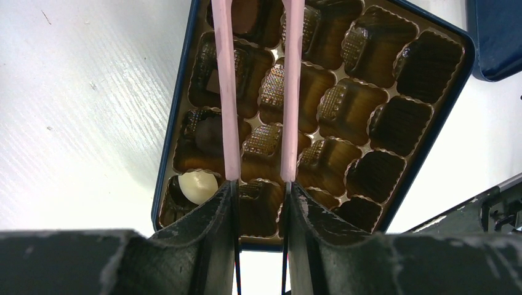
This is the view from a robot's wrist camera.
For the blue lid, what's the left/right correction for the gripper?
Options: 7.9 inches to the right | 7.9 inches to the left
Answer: 7.9 inches to the right
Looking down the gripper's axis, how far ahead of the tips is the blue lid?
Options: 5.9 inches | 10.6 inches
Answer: 5.9 inches
